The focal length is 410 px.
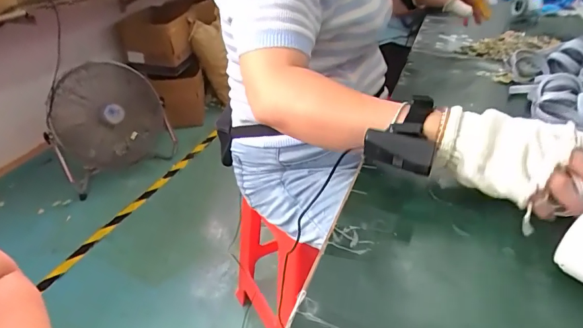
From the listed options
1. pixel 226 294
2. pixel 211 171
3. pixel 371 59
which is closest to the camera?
pixel 371 59

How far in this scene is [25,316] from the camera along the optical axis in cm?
28.9

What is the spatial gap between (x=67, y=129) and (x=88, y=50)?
0.306 m

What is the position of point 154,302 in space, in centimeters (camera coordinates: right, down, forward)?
(-43.7, 44.1, 129.9)

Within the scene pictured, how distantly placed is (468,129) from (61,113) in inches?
58.03

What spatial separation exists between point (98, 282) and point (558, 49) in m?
1.417

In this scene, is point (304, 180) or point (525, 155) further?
point (304, 180)

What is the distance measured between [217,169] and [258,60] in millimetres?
1414

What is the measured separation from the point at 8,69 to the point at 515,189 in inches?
64.55

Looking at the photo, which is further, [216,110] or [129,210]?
[216,110]

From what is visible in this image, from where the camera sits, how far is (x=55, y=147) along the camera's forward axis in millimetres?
1522

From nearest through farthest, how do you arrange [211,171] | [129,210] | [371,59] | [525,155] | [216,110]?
1. [525,155]
2. [371,59]
3. [129,210]
4. [211,171]
5. [216,110]

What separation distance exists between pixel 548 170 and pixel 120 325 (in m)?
1.247

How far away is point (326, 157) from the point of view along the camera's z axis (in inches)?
28.41

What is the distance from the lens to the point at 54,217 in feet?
5.214

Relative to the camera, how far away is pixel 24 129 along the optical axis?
4.939ft

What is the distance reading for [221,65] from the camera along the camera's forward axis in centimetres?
189.3

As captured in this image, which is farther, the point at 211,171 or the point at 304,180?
the point at 211,171

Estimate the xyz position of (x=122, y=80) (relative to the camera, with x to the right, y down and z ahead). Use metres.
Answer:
(-0.657, -0.325, 1.585)

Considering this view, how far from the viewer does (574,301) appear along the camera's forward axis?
0.328 m

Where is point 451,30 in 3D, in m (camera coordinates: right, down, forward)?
(0.427, -0.356, 1.090)

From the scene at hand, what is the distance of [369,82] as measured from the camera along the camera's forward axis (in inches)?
30.19

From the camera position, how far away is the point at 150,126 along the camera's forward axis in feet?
5.715
